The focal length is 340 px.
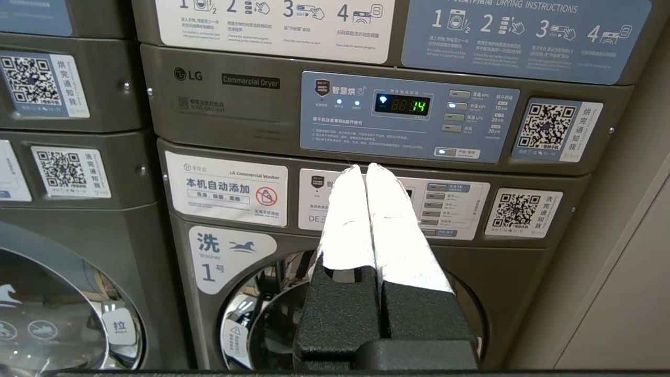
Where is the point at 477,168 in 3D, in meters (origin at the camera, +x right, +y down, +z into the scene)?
(0.196, -0.026, 0.475)

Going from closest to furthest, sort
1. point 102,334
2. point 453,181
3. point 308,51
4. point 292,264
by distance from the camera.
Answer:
point 308,51, point 453,181, point 292,264, point 102,334

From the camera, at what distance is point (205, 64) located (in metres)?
0.426

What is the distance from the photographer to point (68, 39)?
0.435 m

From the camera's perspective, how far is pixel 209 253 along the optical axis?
1.853ft

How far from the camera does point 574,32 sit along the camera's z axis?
1.298 ft

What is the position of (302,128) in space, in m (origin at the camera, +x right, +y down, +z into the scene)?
(-0.046, -0.078, 0.452)

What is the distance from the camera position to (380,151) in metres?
0.462

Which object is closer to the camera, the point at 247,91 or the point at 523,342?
the point at 247,91

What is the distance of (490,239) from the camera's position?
541 millimetres

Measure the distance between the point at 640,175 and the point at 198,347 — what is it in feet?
2.747

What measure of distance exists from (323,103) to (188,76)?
0.177 meters

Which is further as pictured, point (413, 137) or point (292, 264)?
point (292, 264)

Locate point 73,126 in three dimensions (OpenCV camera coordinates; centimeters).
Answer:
(-38.1, -8.7, 48.7)

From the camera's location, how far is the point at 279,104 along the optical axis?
0.441m

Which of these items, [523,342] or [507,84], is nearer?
[507,84]

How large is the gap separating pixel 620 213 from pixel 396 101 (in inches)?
15.75

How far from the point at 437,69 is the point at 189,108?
12.76 inches

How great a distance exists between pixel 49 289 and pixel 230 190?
0.441m

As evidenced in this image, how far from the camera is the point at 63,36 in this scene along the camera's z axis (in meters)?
0.435

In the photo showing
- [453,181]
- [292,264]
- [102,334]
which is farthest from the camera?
[102,334]

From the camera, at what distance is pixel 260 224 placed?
0.531m

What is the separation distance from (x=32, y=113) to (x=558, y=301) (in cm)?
92.2
